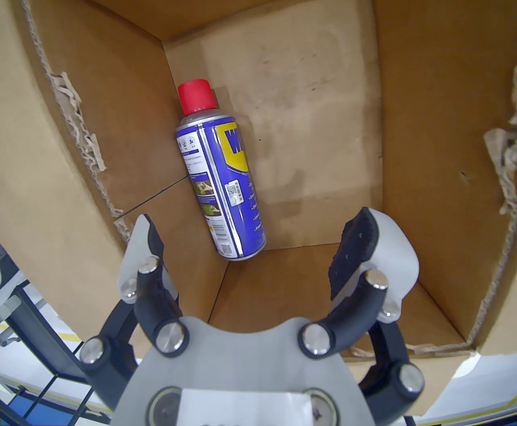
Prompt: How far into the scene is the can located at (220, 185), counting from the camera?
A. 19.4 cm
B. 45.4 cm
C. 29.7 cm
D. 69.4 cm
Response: A

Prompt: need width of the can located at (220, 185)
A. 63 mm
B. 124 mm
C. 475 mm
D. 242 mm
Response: A

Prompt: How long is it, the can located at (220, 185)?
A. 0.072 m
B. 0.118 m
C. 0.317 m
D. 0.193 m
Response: D

